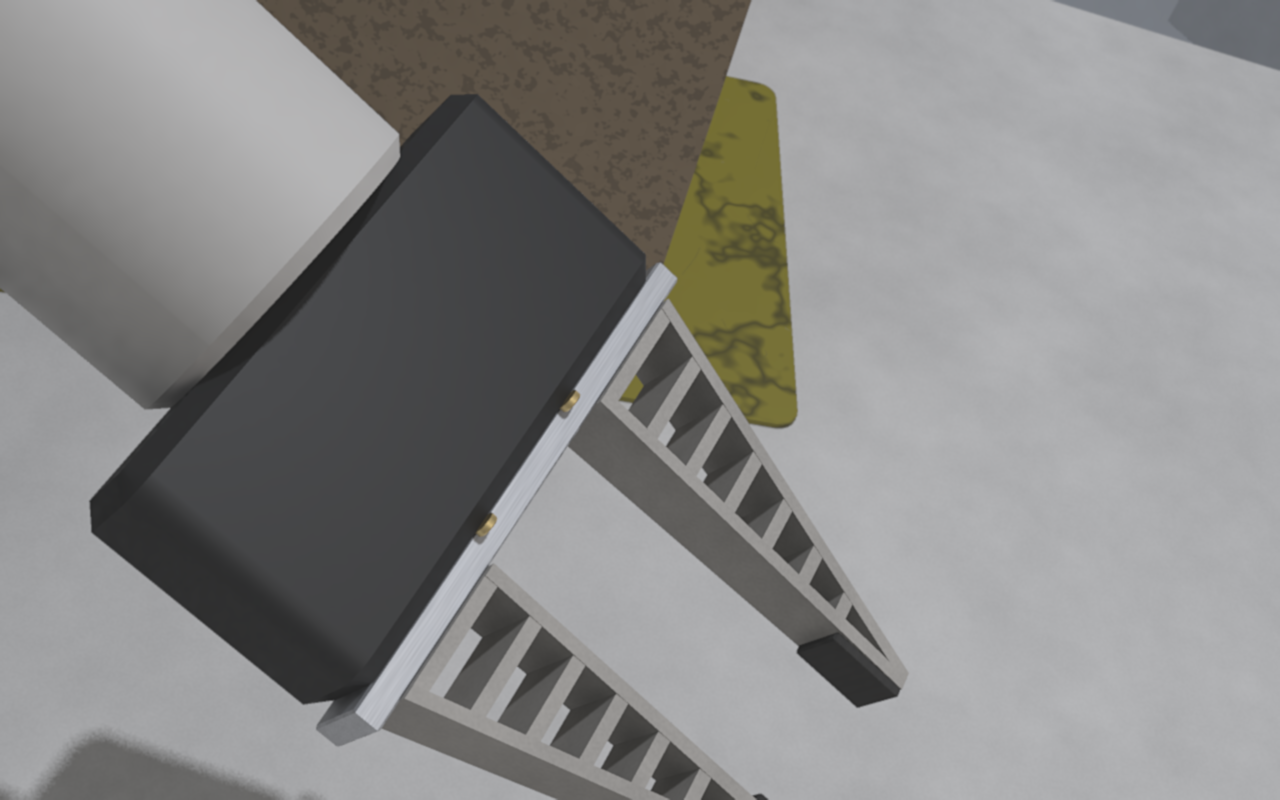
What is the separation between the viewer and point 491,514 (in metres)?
0.314

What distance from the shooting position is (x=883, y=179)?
0.725 meters

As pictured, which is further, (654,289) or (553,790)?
(654,289)

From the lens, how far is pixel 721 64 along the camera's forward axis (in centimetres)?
50.7

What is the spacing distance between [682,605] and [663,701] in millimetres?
38

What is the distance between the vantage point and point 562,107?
525mm

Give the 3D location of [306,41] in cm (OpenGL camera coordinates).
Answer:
(-10.3, 11.0, -51.9)

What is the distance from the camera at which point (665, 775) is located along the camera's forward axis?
33.5cm

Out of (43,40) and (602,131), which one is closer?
(43,40)

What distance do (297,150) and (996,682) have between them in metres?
0.343

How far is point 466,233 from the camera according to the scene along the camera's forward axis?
13.00 inches

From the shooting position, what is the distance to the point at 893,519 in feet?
1.936

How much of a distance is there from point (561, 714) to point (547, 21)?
207mm

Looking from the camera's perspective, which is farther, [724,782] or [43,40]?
[724,782]

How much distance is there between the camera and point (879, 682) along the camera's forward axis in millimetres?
361

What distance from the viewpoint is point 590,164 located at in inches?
21.22

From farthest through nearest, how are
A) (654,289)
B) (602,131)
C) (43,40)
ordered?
(602,131) → (654,289) → (43,40)

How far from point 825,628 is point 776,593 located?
1.3cm

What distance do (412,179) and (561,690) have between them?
0.102 m

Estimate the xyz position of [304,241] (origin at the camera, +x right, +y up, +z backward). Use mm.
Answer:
(-57, 27, -286)

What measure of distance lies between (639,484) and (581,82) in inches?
7.92

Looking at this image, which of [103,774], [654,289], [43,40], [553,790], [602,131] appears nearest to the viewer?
[43,40]

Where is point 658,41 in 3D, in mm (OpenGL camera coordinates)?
(6, 107, -504)
